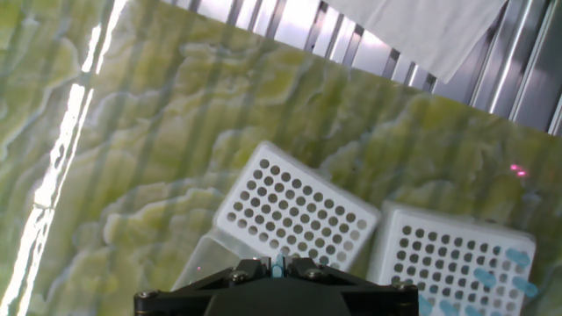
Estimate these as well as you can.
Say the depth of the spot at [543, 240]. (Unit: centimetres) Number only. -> 36.9
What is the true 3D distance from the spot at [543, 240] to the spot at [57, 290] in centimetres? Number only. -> 46.5
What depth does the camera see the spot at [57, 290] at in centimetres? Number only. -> 39.0
